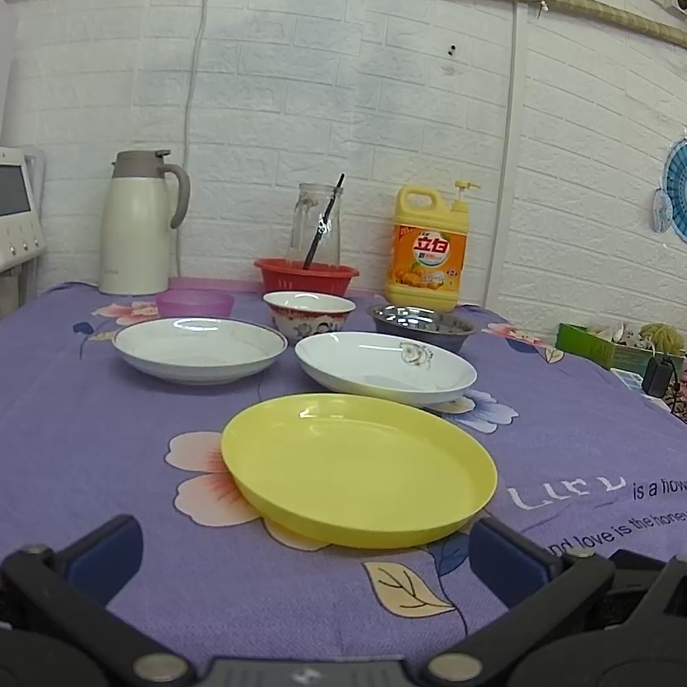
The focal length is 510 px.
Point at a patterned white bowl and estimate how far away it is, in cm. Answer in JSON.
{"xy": [309, 312], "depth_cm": 57.0}
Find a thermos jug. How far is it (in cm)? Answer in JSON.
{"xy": [139, 221], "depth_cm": 78.5}
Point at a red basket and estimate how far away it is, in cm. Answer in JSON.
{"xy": [306, 276], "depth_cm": 81.1}
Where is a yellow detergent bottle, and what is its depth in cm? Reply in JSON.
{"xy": [428, 247], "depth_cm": 90.1}
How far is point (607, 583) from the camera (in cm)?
7.8
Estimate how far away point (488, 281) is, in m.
1.067
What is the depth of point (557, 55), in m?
0.872
